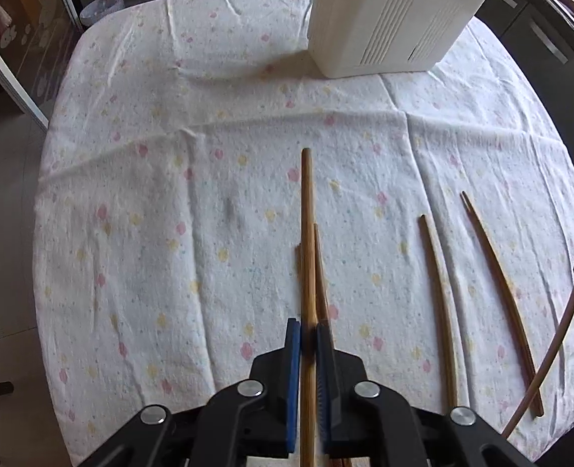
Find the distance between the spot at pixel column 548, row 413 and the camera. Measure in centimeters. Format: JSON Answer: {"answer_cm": 17.9}
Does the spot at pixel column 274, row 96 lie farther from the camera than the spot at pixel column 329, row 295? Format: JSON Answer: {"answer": true}
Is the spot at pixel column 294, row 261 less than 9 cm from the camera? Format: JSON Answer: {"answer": false}
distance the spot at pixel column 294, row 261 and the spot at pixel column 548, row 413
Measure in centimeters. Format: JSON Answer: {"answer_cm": 29.6}
